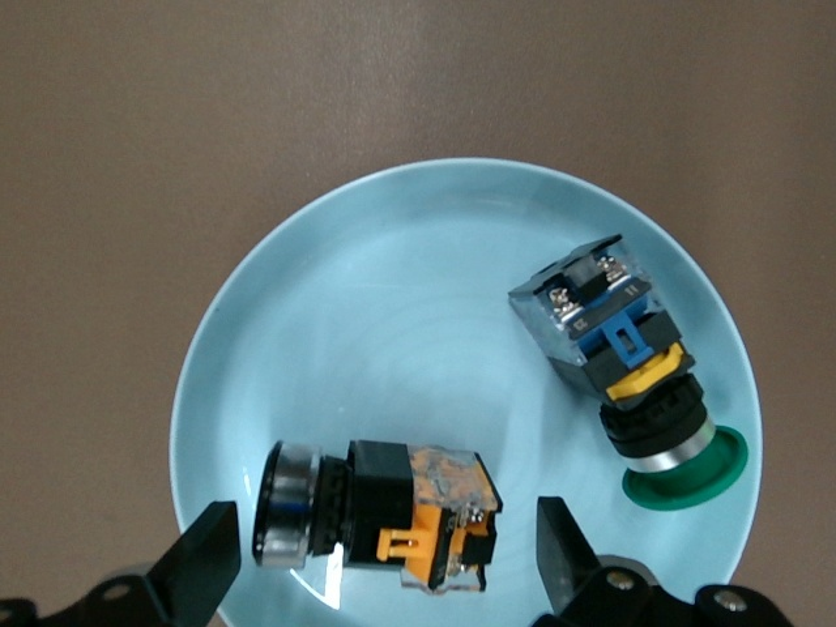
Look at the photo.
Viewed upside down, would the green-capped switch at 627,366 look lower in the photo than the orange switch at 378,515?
Yes

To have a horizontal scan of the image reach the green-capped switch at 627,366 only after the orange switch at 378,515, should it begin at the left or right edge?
Left

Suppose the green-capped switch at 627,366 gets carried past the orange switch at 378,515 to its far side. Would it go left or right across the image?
Left

